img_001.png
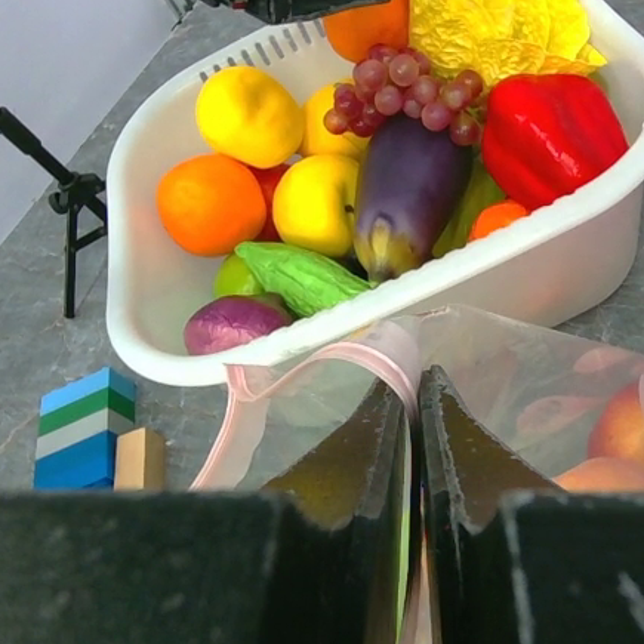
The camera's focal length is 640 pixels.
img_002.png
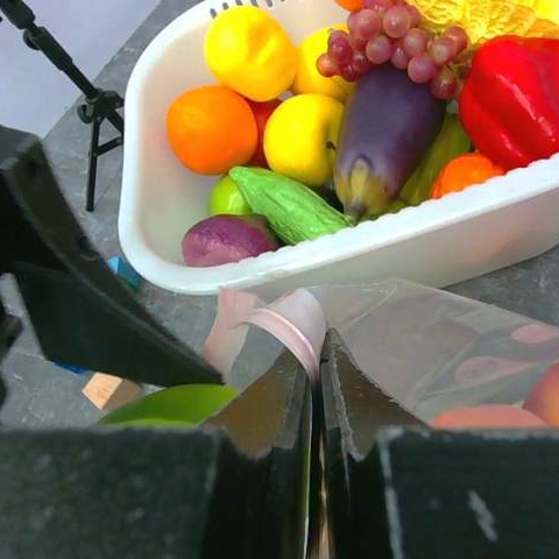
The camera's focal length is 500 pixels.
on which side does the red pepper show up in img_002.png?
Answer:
right
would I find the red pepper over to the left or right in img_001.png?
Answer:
right
